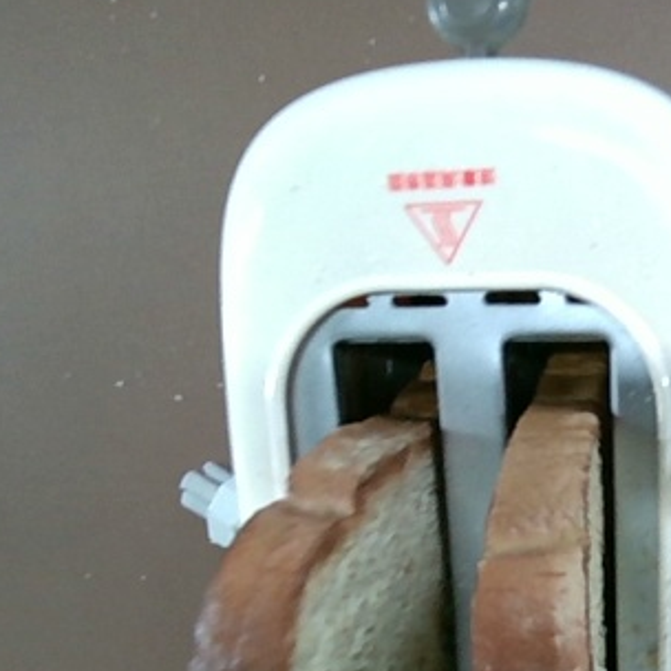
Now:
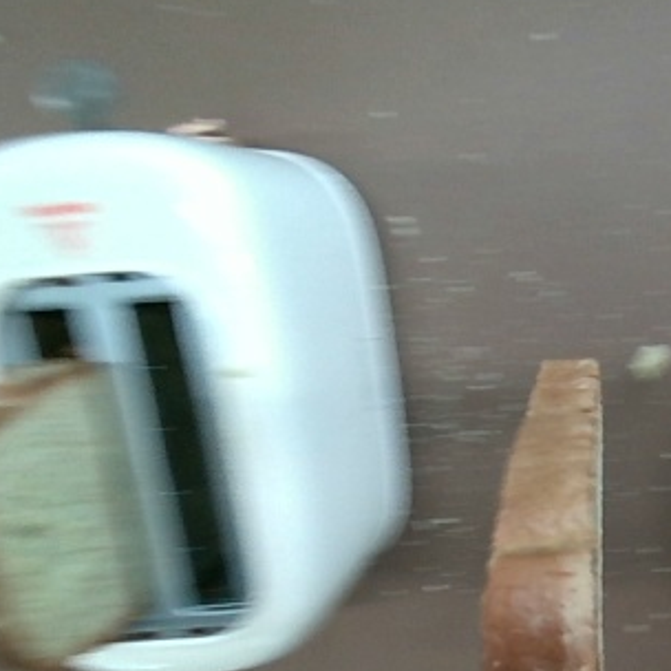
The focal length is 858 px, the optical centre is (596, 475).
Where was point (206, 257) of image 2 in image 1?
[668, 272]
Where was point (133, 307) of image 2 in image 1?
[520, 348]
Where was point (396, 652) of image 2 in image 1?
out of view
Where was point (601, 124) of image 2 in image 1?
out of view
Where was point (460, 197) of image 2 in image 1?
out of view
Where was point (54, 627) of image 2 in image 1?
out of view
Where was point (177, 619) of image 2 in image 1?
out of view
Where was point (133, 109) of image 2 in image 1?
hidden
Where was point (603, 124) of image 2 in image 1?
out of view
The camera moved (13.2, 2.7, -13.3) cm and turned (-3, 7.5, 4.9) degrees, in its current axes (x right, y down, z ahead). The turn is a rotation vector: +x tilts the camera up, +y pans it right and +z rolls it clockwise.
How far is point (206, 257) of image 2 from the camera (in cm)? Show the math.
Match in image 1: (668, 272)
Lens distortion: small
With the camera's turn undone = (668, 272) rotated by (3, -7.5, -4.9) degrees = (536, 223)
Shift in x = 536 - 206 = 330 px
Pixels from centre = 536 - 596 = -60 px
Depth = (focal length * move right - pixels from centre * move ahead) / shift = (858 * 13.2 - (-60) * (-13.3)) / 330 = (11325.6 - 798) / 330 = 10527.6 / 330 = 31.9 cm
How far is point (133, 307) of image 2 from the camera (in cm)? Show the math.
Match in image 1: (520, 348)
Lens distortion: small
With the camera's turn undone = (520, 348) rotated by (3, -7.5, -4.9) degrees = (391, 311)
Shift in x = 391 - 133 = 258 px
Pixels from centre = 391 - 596 = -205 px
Depth = (focal length * move right - pixels from centre * move ahead) / shift = (858 * 13.2 - (-205) * (-13.3)) / 258 = (11325.6 - 2726.5) / 258 = 8599.1 / 258 = 33.3 cm
